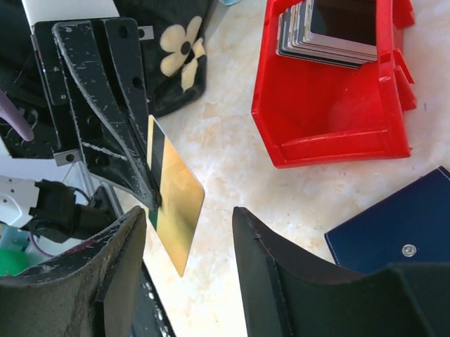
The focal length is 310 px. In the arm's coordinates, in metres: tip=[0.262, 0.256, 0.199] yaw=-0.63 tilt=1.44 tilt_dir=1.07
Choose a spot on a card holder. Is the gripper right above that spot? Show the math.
Card holder: pixel (431, 225)
Where the gripper would land: (190, 212)
Gap right in the picture ≈ 0.080 m
Gap up in the picture ≈ 0.014 m (measured in the arm's xy plane; from this camera angle, the point appears below the landing spot)
Picture right, in the arm's axes = (cos(yaw), sin(yaw)) = (cos(-0.63), sin(-0.63)) = (0.808, -0.589)
Picture up, in the arm's axes = (-sin(yaw), cos(yaw)) = (0.589, 0.808)
Move = gap right × picture right + gap up × picture up = 0.080 × (0.808, -0.589) + 0.014 × (0.589, 0.808) = (0.073, -0.036) m
Goal = tip + move = (0.262, 0.256) + (0.073, -0.036) = (0.335, 0.220) m
Distance to move = √(0.073² + (-0.036)²) = 0.081 m
Lined up (within 0.02 m)? 0.081 ≥ 0.02, so no
